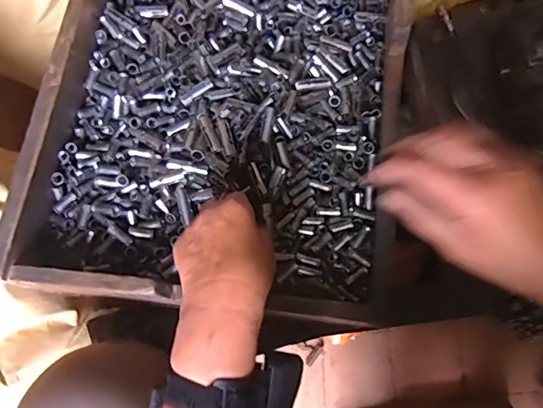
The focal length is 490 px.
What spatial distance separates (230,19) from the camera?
0.557m

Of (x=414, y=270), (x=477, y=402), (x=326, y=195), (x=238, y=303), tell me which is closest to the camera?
(x=238, y=303)

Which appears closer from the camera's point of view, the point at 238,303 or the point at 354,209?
the point at 238,303

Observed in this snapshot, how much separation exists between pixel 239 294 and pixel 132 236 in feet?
0.551

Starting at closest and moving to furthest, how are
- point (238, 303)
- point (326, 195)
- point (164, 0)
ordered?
point (238, 303) < point (326, 195) < point (164, 0)

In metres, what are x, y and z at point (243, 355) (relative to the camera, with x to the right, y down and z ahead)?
(-0.019, 0.106, 0.343)

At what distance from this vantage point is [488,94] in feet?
1.598

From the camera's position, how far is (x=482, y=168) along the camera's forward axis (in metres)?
0.298

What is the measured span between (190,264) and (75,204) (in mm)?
174

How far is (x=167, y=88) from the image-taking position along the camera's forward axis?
53.0 centimetres

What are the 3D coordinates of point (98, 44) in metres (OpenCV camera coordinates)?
(-0.188, -0.173, 0.533)

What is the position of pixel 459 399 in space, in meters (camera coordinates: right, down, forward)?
(0.305, 0.315, 0.785)

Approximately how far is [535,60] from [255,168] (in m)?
0.273

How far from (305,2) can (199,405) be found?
1.463 ft

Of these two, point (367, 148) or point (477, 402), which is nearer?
point (367, 148)

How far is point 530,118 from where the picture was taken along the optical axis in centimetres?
47.6

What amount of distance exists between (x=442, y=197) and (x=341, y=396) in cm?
59.6

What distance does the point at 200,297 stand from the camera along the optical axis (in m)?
0.358

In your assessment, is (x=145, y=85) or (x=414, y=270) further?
(x=145, y=85)

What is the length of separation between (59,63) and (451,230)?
394 millimetres

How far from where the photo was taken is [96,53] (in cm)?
52.5

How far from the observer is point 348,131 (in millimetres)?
512

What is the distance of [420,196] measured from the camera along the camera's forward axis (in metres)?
0.321
